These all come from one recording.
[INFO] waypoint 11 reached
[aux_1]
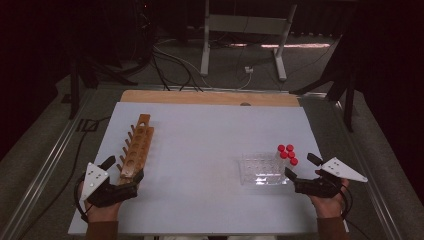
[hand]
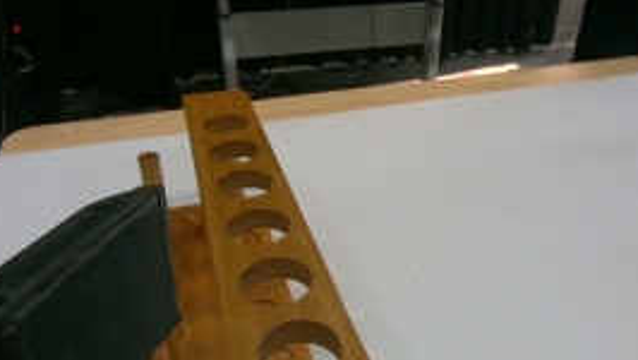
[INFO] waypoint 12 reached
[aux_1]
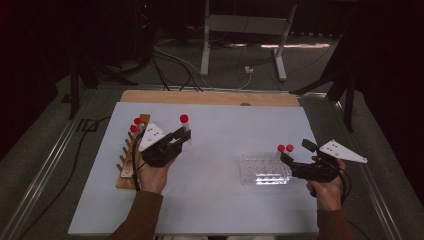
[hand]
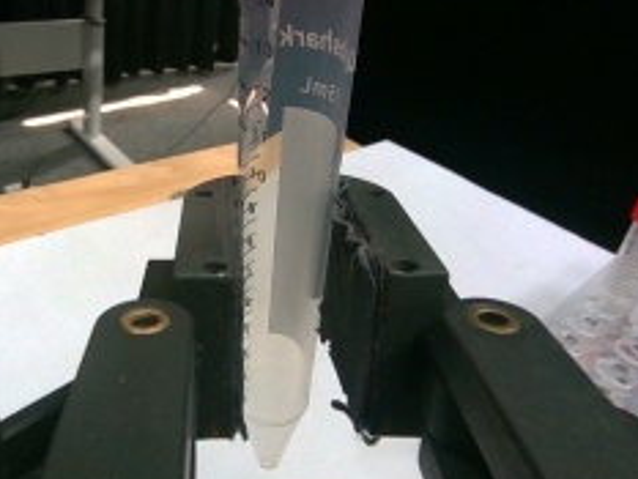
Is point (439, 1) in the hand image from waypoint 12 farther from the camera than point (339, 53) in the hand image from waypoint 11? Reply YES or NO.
NO.
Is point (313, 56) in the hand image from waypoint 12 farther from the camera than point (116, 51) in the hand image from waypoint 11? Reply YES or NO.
NO.
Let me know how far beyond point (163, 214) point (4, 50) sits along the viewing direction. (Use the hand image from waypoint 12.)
112.4 centimeters.
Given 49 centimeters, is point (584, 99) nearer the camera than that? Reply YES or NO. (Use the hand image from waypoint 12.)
NO.
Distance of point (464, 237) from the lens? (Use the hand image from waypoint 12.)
52.2 centimeters.
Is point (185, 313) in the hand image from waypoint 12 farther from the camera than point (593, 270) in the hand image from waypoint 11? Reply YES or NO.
NO.
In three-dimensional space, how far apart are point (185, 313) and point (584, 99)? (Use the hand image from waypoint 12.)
100.9 centimeters.
